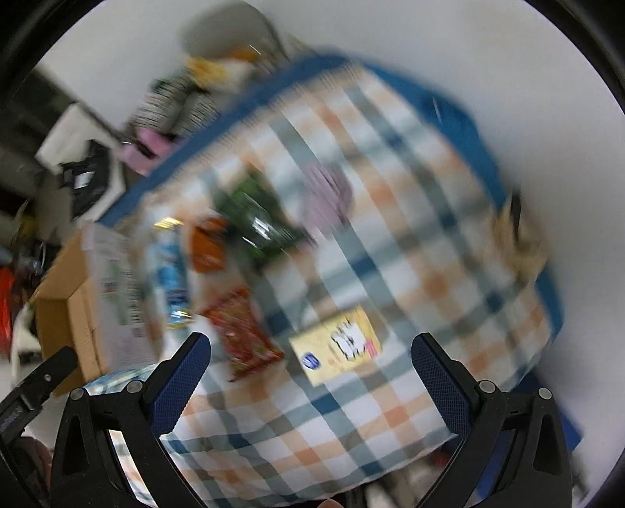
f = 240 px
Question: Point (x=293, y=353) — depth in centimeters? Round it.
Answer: Approximately 30 centimeters.

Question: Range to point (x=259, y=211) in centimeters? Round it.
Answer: Approximately 30 centimeters.

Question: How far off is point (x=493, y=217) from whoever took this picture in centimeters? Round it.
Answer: Approximately 29 centimeters.

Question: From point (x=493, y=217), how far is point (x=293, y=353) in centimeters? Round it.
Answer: Approximately 36 centimeters.

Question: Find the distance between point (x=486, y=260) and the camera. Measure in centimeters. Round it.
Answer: Approximately 29 centimeters.

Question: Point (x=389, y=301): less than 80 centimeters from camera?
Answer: Yes.

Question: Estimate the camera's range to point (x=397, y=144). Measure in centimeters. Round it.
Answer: Approximately 32 centimeters.

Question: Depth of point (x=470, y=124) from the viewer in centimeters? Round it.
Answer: Approximately 29 centimeters.

